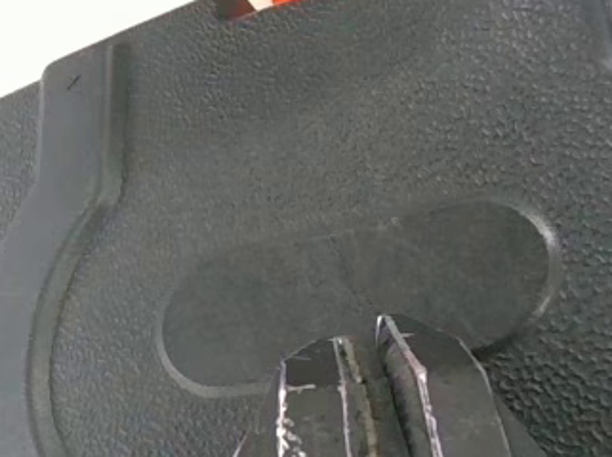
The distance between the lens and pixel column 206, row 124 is 0.143 meters.
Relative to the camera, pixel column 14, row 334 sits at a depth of 0.136 meters.
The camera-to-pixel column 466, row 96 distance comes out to 0.128 meters.
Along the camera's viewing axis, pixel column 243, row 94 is 0.144 meters out.
